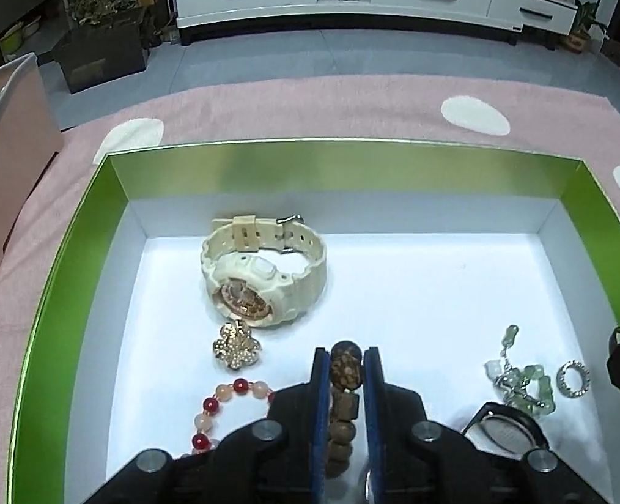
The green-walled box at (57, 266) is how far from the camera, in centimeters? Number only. 13.6
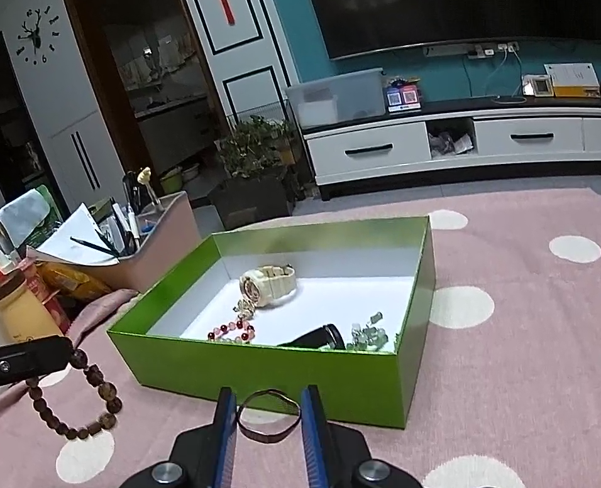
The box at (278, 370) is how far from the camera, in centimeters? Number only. 26.1
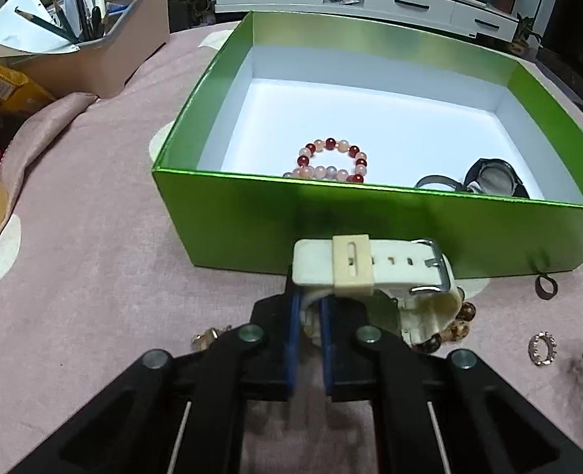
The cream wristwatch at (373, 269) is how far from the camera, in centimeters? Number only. 10.1
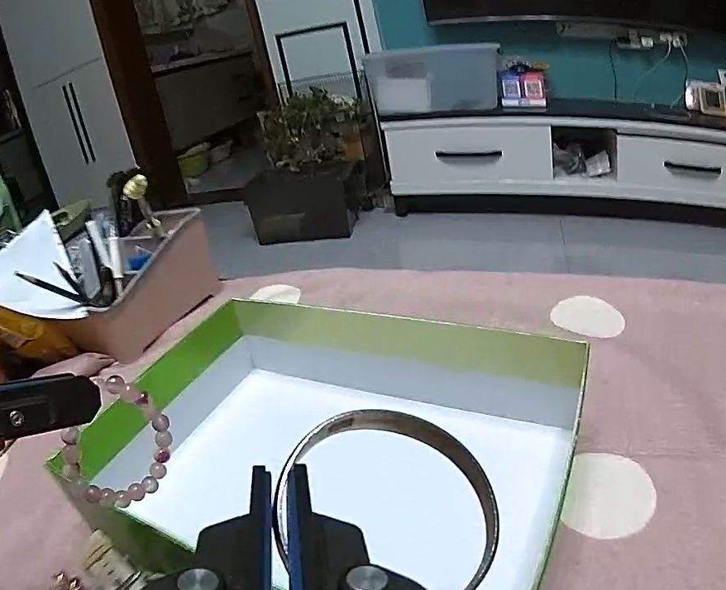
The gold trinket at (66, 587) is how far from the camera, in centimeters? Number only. 23.5
